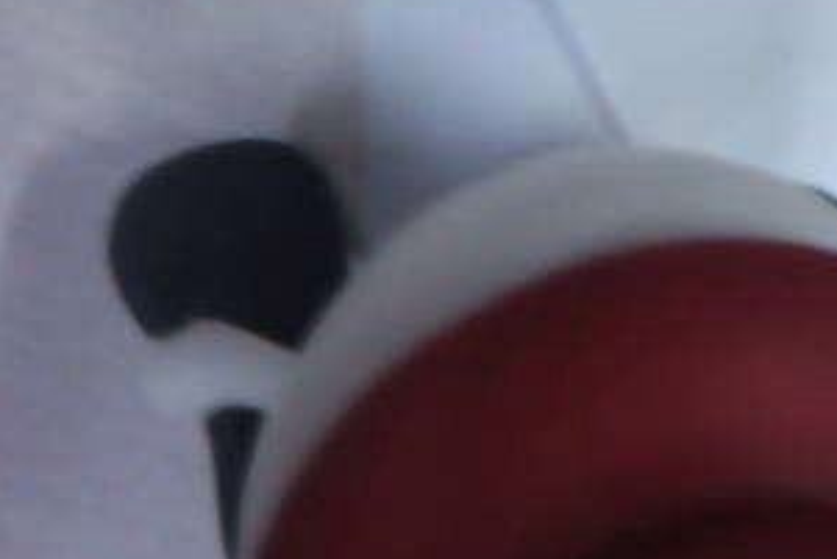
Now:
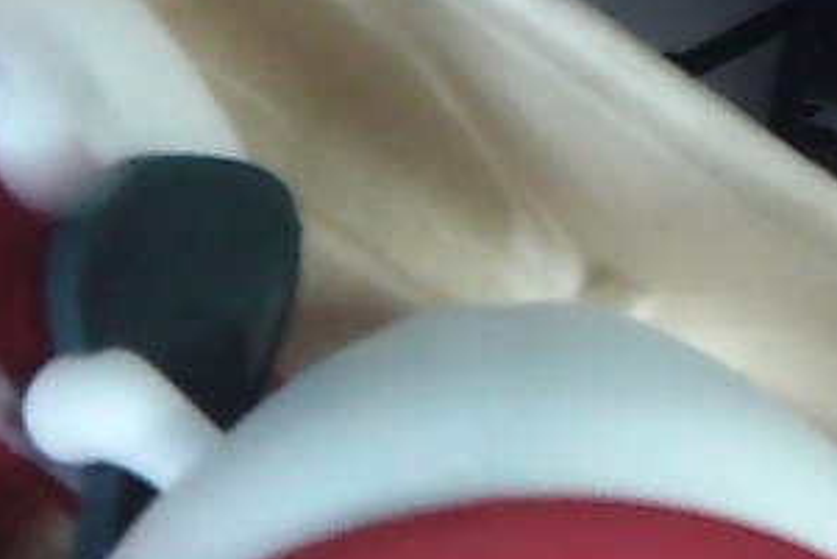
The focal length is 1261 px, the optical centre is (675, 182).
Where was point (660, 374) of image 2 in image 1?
moved
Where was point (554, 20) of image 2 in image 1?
out of view
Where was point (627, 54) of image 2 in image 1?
out of view
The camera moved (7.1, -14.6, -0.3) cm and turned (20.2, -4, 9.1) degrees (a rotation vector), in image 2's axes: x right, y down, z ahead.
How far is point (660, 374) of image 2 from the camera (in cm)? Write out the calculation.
Same point in image 1: it moved, so can't triangulate
Estimated depth ≈ 8.9 cm
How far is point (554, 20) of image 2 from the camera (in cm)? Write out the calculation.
Same point in image 1: out of view, so can't triangulate
Estimated depth ≈ 12.0 cm
